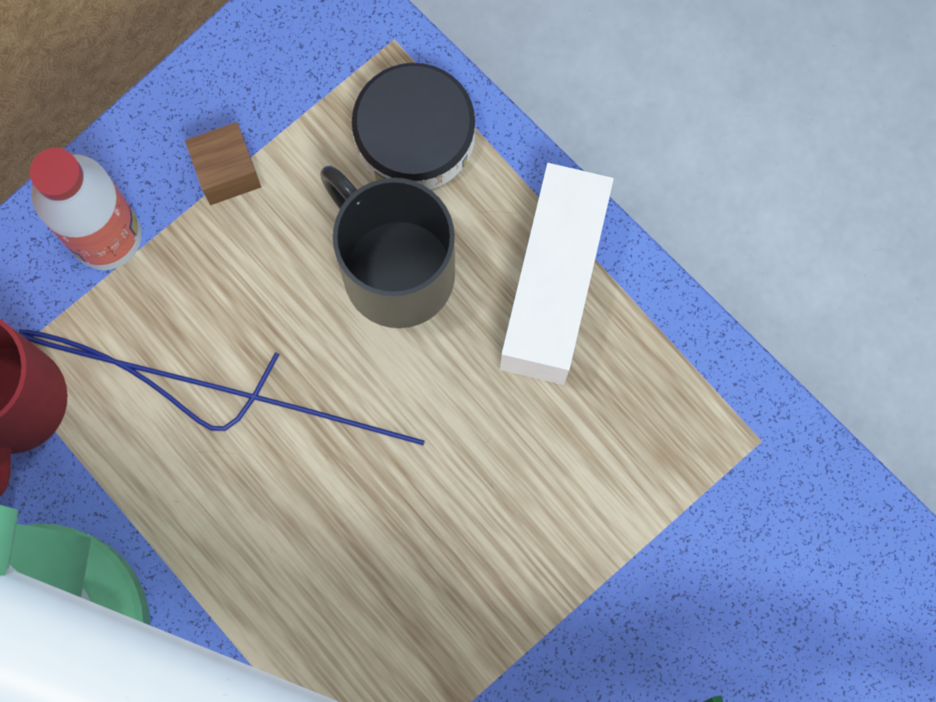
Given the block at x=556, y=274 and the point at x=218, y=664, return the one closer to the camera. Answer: the point at x=218, y=664
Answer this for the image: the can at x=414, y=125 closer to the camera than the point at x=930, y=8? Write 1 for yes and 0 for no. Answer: 1
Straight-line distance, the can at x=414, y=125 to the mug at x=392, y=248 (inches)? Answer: 3.4 inches
